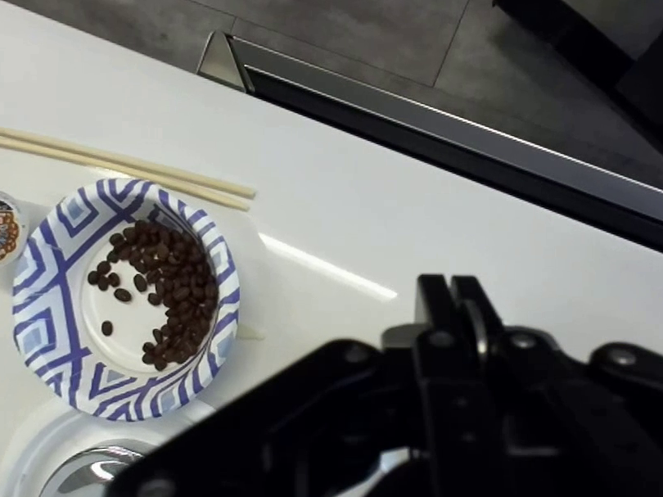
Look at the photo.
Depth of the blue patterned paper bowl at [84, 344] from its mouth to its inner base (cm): 4
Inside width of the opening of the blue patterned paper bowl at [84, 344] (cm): 14
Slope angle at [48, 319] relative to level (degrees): 60
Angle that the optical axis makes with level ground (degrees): 78
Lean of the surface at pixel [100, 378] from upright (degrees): 23
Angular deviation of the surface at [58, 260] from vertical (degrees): 28
